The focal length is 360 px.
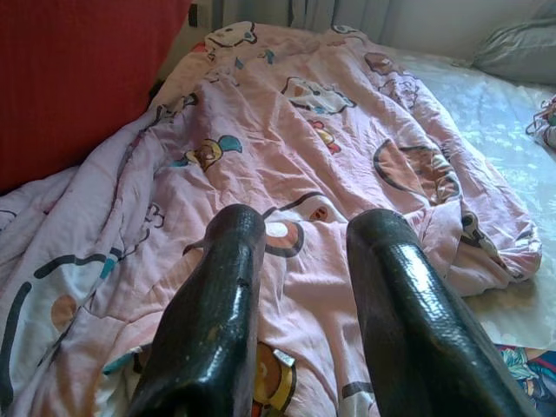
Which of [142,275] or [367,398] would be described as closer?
[367,398]

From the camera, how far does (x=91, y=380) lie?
1.080ft

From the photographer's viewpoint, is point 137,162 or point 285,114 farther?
point 285,114

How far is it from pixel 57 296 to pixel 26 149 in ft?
0.591

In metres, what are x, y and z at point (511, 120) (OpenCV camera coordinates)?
(0.674, -0.256, 1.006)

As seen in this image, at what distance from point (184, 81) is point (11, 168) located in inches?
22.00

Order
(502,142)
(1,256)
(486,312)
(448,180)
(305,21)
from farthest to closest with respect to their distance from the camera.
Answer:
(305,21), (502,142), (448,180), (486,312), (1,256)

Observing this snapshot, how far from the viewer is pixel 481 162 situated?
71.9 cm

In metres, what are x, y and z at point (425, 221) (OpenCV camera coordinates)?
(0.200, 0.019, 0.479)

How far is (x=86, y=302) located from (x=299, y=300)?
0.232m

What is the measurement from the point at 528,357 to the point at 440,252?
165 millimetres

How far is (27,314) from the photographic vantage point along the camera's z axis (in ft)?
1.106

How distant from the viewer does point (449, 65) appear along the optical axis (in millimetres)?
1312

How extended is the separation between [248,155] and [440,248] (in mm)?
356

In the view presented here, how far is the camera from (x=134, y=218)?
1.570 feet

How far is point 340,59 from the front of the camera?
1.011 meters

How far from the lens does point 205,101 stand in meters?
0.705

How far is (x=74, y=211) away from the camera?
1.381 feet

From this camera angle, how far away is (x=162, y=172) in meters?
0.571

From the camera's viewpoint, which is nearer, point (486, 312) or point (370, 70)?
point (486, 312)

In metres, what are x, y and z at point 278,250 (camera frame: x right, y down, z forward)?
(-0.001, 0.046, 0.386)

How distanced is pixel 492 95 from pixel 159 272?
1187 millimetres

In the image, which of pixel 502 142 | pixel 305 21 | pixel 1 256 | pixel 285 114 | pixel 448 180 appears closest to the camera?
pixel 1 256
